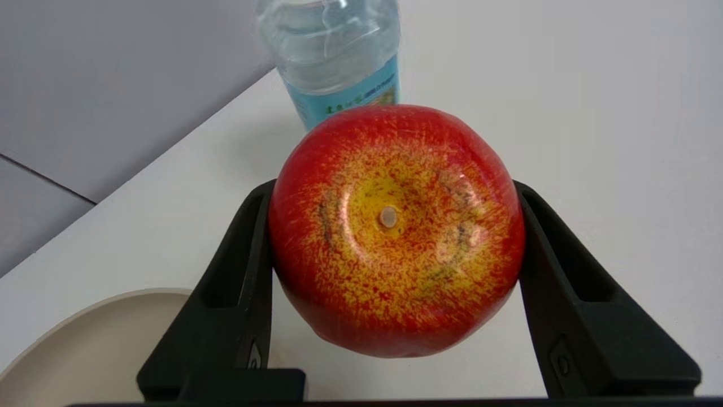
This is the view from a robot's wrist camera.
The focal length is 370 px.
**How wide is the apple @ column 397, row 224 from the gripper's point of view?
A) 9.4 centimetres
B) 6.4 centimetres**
B) 6.4 centimetres

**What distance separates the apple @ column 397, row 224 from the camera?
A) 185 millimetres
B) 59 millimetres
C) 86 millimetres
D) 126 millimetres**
C) 86 millimetres

